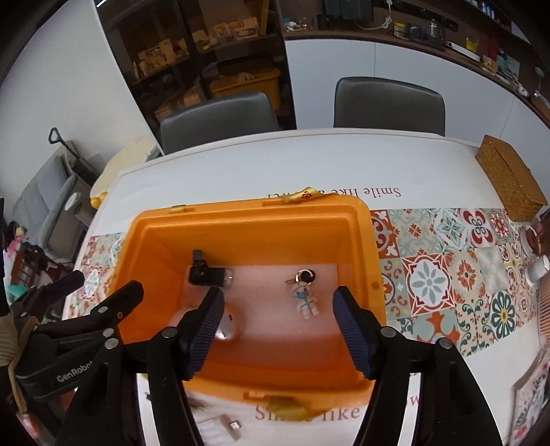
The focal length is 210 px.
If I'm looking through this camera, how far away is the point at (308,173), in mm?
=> Looks like 440mm.
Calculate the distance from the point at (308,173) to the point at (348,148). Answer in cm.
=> 13.9cm
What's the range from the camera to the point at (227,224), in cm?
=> Estimated at 23.6cm.
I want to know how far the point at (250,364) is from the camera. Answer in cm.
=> Somewhere near 25.2cm.
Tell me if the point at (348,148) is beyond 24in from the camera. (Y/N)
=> N
